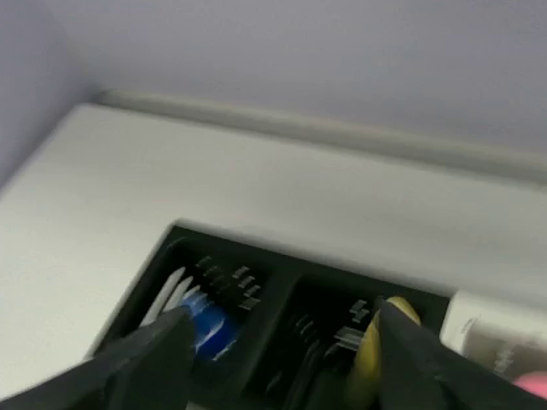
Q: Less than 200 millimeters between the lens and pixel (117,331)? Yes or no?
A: no
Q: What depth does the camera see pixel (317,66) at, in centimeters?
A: 53.0 centimeters
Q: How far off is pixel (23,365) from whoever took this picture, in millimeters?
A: 467 millimeters
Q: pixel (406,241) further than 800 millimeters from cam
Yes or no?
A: no
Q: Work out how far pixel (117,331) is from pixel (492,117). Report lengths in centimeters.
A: 37.0 centimeters
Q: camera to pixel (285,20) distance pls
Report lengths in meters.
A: 0.503 meters
